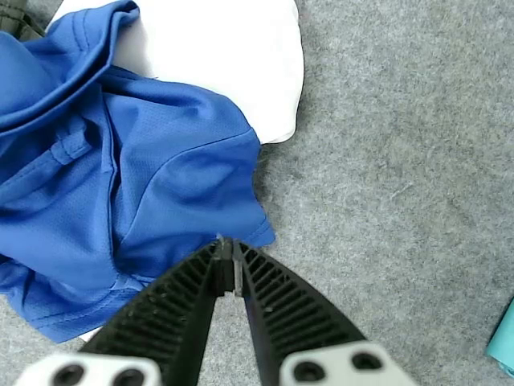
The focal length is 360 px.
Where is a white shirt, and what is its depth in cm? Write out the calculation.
Pixel: (224, 55)
Opposite edges: (132, 71), (303, 71)
Apparent size = 303 − 132 = 171 px
Physical size ≈ 10.1 cm
Depth = focal length × physical size / apparent size = 360 × 10.1 / 171 = 21.3 cm
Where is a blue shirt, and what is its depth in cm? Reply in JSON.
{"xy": [120, 184], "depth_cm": 18.5}
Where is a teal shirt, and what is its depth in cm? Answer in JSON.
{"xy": [503, 341], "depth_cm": 27.0}
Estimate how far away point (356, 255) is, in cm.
27.4
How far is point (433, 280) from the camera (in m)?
0.276
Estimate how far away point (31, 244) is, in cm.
17.4
